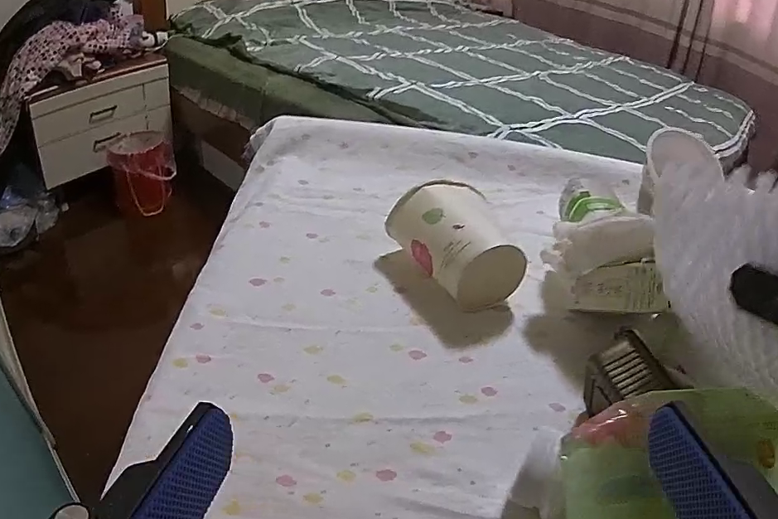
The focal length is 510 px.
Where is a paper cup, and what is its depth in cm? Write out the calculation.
Pixel: (443, 223)
Edges: (410, 189), (511, 293)
Span in the image = sqrt((511 - 410)^2 + (293 - 189)^2) = 145 px
Actual span: about 10.4 cm
Depth = focal length * actual span / span in the image = 510 * 10.4 / 145 = 36.6 cm
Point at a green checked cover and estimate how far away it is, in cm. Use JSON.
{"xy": [420, 58], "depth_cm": 164.7}
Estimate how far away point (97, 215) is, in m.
1.65
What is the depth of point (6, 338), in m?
1.09
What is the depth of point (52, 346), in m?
1.16
